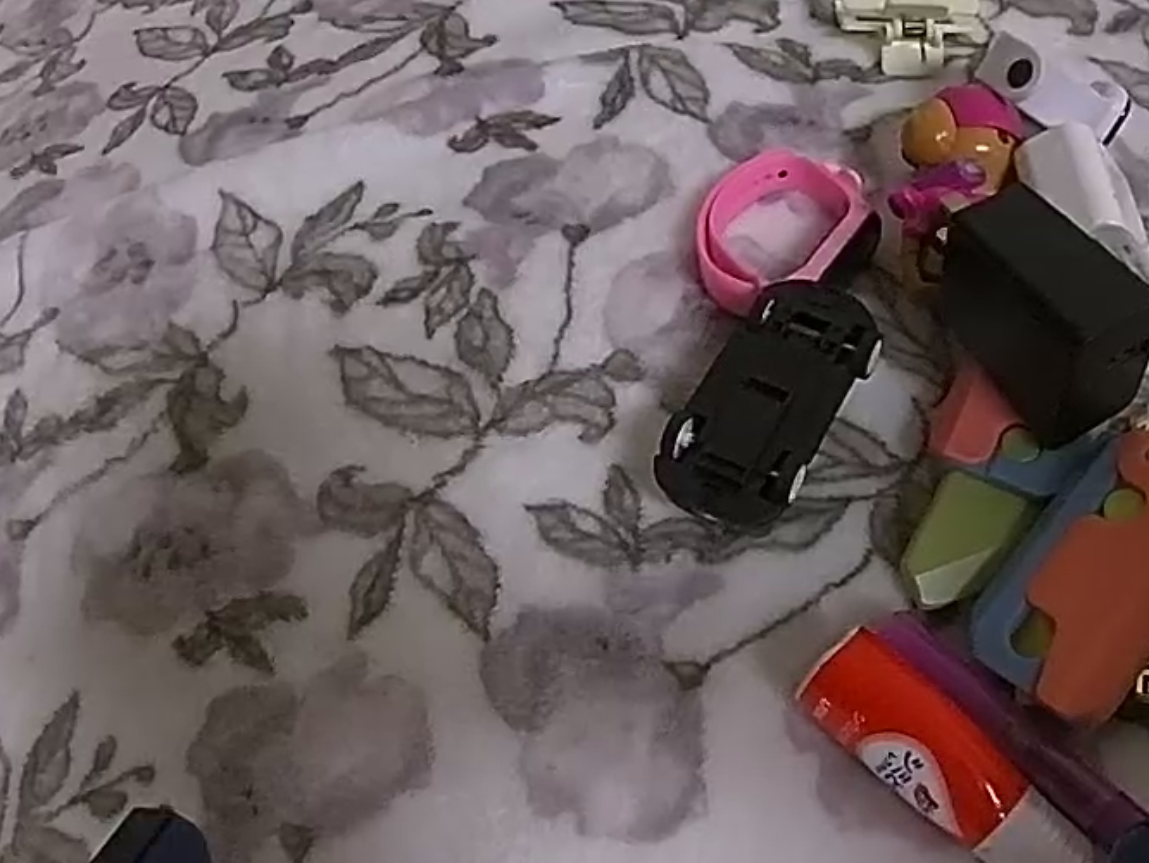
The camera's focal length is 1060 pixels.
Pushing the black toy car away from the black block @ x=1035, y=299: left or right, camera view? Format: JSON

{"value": "left"}

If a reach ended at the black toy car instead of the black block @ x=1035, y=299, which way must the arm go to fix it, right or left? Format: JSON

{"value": "right"}

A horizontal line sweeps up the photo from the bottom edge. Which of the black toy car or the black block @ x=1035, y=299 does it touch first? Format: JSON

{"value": "the black toy car"}

